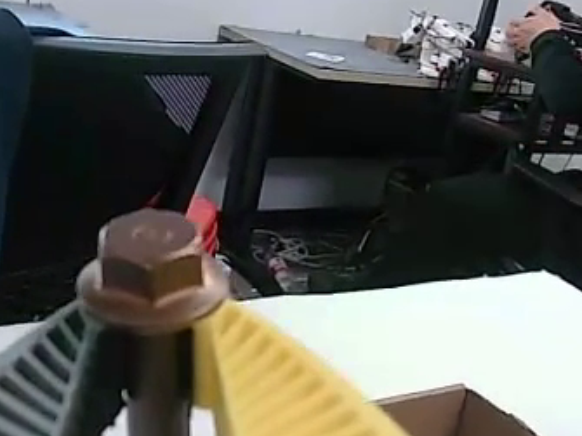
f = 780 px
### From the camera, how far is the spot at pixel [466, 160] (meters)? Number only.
2.099

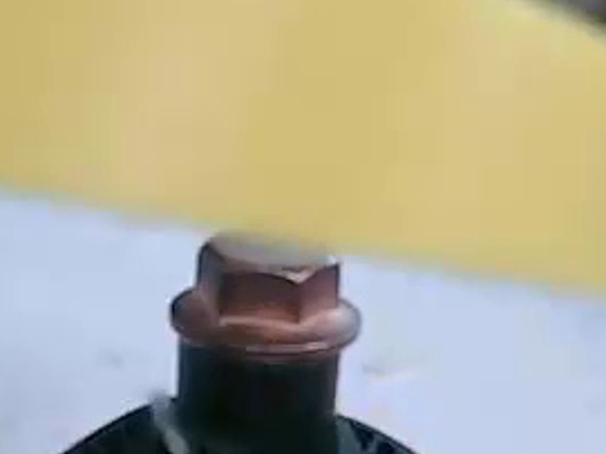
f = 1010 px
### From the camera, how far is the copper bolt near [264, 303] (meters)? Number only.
0.113

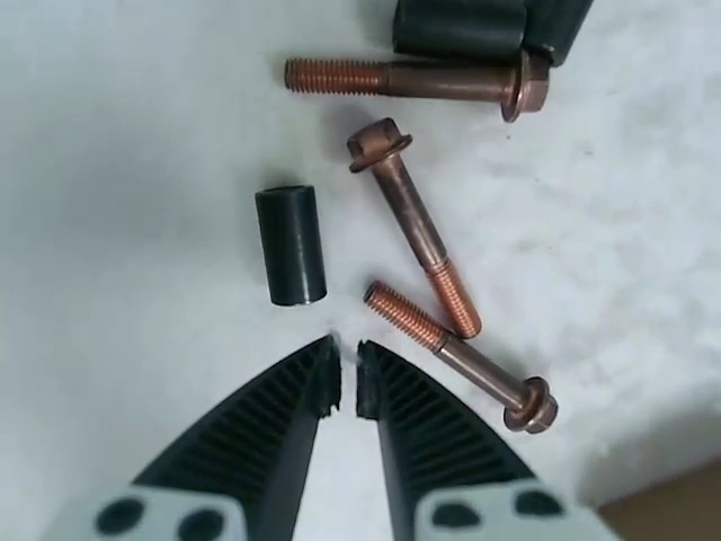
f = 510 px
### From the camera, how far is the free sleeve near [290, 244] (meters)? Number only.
0.148

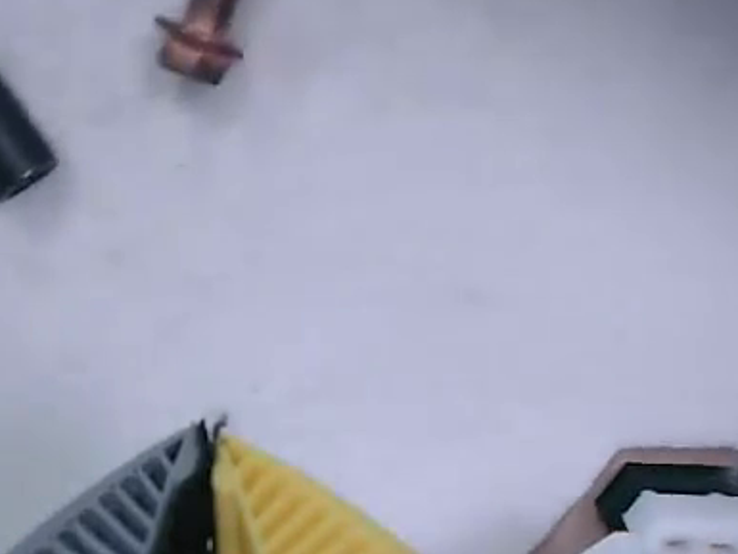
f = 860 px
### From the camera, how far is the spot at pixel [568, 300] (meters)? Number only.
0.206

